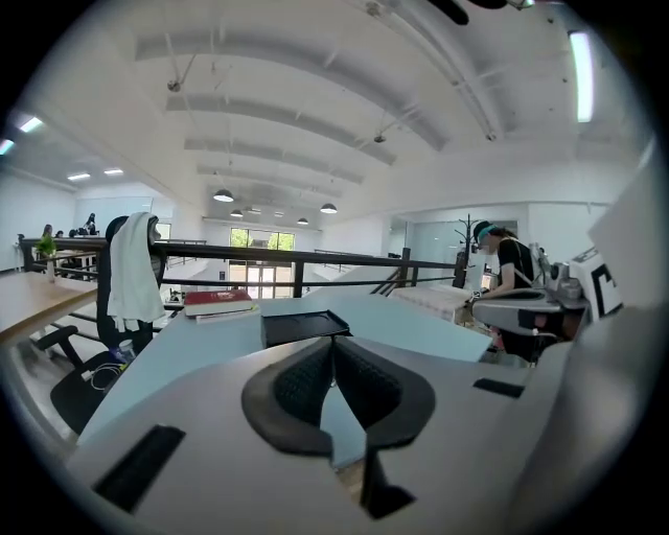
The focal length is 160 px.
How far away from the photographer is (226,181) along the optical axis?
4669 mm

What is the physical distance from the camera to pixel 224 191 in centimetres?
330.1

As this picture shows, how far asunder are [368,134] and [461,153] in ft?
7.116

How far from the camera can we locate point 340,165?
458.3 cm

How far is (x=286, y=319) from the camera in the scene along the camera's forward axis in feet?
1.594

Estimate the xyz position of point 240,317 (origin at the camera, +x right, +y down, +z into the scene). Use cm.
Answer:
(-38.0, 22.5, 58.2)

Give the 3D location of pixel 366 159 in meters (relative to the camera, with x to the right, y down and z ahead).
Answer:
(0.983, -3.031, 4.067)

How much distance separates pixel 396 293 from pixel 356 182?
198.53 inches

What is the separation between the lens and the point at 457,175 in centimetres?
266.9

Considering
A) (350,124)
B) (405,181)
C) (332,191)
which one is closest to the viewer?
(350,124)

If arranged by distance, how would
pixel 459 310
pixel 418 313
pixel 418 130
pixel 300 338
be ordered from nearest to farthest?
pixel 300 338, pixel 418 313, pixel 459 310, pixel 418 130

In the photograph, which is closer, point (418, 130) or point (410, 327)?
point (410, 327)

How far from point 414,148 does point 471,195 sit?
6.023 ft

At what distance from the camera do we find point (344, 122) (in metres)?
2.756

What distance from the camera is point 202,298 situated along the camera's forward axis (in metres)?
0.538

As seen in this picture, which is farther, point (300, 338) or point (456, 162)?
point (456, 162)

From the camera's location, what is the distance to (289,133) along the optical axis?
121.24 inches

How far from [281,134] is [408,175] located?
3.461 metres

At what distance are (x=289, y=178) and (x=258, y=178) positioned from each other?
106.7cm

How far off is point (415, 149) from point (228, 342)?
482.1 centimetres

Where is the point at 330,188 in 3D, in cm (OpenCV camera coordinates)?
(-7.4, -299.7, 598.8)

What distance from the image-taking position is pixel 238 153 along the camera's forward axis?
3.375 m

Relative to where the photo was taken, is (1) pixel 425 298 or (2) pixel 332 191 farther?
(2) pixel 332 191
